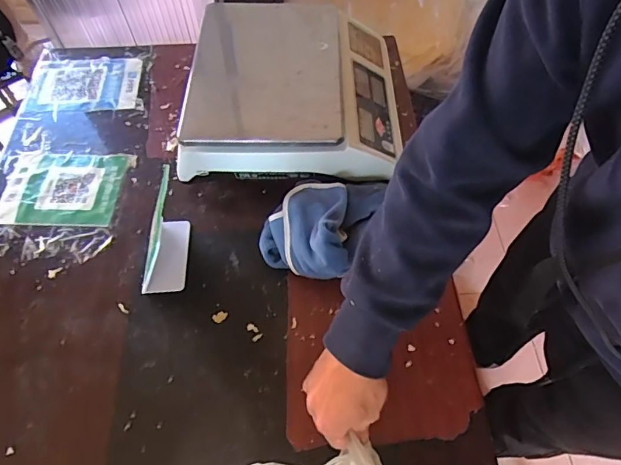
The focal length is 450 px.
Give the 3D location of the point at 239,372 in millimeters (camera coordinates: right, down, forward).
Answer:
(-88, 174, 586)

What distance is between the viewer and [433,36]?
1.112 m

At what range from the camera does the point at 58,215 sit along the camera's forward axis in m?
0.690

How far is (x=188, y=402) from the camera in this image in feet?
1.858

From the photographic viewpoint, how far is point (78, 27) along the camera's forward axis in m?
1.664

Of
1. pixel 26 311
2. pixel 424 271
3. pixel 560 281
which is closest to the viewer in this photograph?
pixel 424 271

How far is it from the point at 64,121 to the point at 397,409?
69.8cm

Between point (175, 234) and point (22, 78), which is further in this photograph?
point (22, 78)

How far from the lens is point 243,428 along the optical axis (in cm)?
56.0

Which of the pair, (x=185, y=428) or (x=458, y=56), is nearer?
(x=185, y=428)

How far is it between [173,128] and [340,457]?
1.858 feet

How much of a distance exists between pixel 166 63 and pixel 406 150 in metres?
0.619

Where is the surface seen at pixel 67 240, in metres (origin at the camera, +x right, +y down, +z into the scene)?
(-0.351, 0.009, 0.672)

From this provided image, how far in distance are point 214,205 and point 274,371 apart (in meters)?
0.268

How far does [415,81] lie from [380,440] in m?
0.907

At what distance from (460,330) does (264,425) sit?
0.273 metres

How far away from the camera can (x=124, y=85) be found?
81.7 cm

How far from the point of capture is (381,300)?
41.5 cm

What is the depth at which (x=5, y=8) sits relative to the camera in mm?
1622

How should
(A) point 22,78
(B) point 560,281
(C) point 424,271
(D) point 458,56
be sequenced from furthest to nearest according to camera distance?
(A) point 22,78, (D) point 458,56, (B) point 560,281, (C) point 424,271

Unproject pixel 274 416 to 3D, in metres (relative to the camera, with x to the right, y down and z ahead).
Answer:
(-0.042, 0.220, 0.568)

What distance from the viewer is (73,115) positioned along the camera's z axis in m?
0.780

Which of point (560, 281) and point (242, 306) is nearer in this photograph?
point (560, 281)
